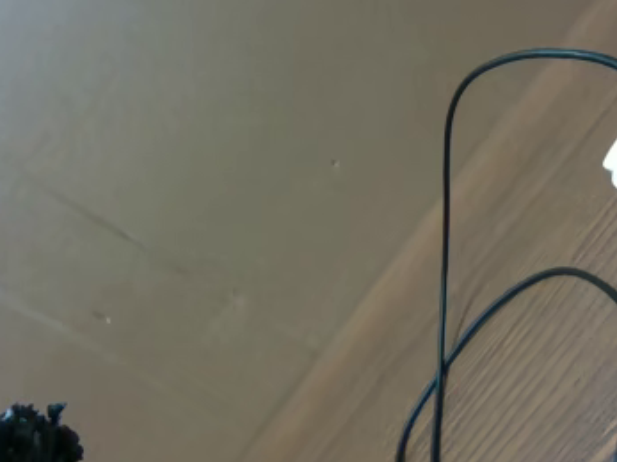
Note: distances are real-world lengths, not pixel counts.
[INFO] the spot at (x=61, y=317) → the spot at (x=488, y=151) length: 498mm
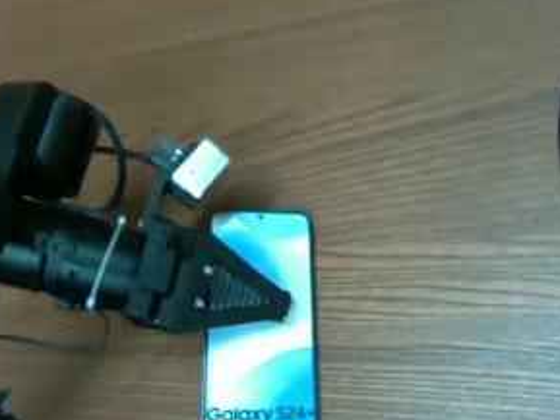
[INFO] the spot at (x=446, y=182) → the spot at (x=512, y=8) length: 152mm
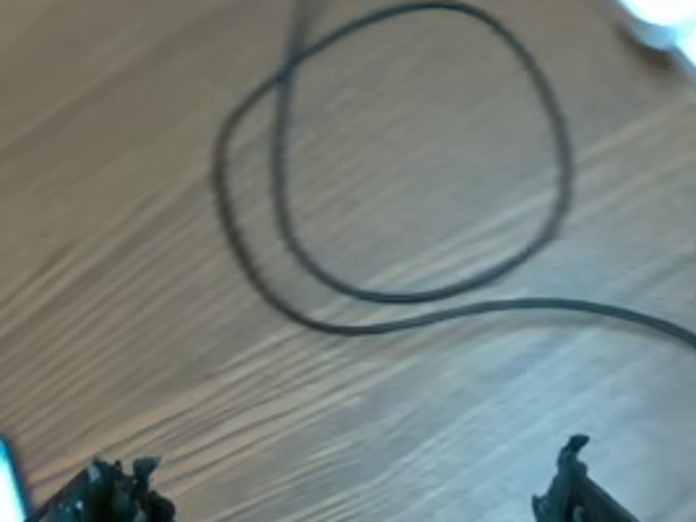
[INFO] the spot at (x=480, y=431) → the spot at (x=590, y=309) length: 79mm
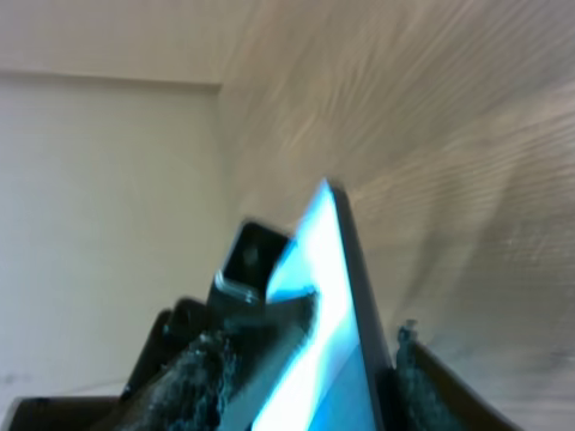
[INFO] the spot at (x=140, y=405) → the spot at (x=230, y=26) length: 752mm
